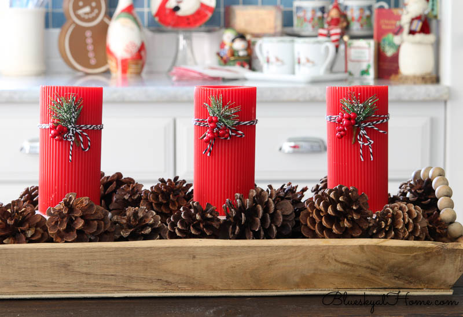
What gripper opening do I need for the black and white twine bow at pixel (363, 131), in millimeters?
Approximately 73 mm.
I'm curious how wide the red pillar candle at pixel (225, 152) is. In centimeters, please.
Approximately 7.1 cm.
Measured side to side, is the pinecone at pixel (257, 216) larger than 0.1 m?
No.
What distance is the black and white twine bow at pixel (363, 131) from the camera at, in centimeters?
Approximately 109.5 cm.
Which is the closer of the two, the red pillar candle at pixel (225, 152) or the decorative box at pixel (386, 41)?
The red pillar candle.
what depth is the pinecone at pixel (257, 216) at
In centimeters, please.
Approximately 106.6 cm.
